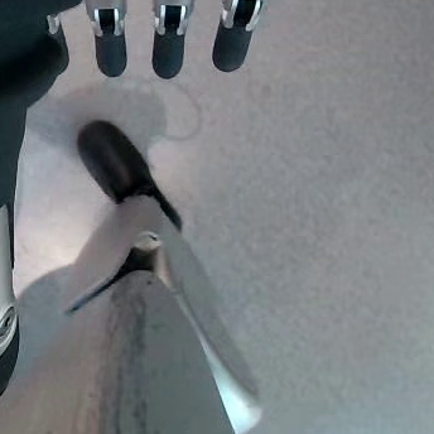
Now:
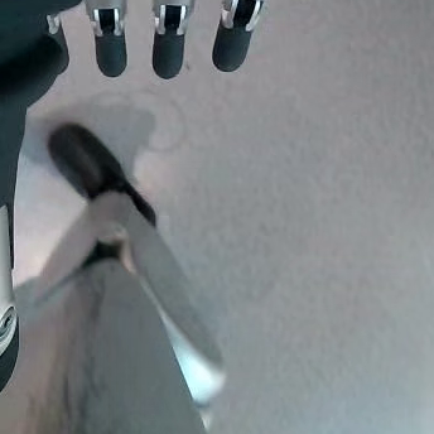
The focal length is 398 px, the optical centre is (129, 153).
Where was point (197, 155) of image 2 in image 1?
[228, 163]
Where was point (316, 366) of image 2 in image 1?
[336, 390]
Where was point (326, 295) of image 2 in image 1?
[352, 318]
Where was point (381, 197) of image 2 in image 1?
[419, 221]
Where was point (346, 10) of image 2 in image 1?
[396, 23]
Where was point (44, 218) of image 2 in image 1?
[68, 215]
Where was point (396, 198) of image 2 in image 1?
out of view
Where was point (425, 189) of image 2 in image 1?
out of view
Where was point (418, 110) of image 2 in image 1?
out of view
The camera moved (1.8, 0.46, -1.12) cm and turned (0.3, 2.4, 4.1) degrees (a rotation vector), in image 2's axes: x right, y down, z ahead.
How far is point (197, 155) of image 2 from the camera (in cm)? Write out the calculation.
In image 1: (228, 163)
Lens distortion: small
Corrected for the turn = (228, 163) rotated by (-0.3, -2.4, -4.1) degrees = (211, 159)
Shift in x = 211 - 197 = 14 px
Pixels from centre = 211 - 129 = 82 px
Depth = (focal length · move right - pixels from centre · move ahead) / shift = (398 · 1.8 - 82 · (-1.12)) / 14 = (716.4 - (-91.84)) / 14 = 808.24 / 14 = 57.7 cm
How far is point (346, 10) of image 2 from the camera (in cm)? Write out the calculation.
In image 1: (396, 23)
Lens distortion: small
Corrected for the turn = (396, 23) rotated by (-0.3, -2.4, -4.1) degrees = (363, 11)
Shift in x = 363 - 346 = 17 px
Pixels from centre = 363 - 129 = 234 px
Depth = (focal length · move right - pixels from centre · move ahead) / shift = (398 · 1.8 - 234 · (-1.12)) / 17 = (716.4 - (-262.08)) / 17 = 978.48 / 17 = 57.6 cm
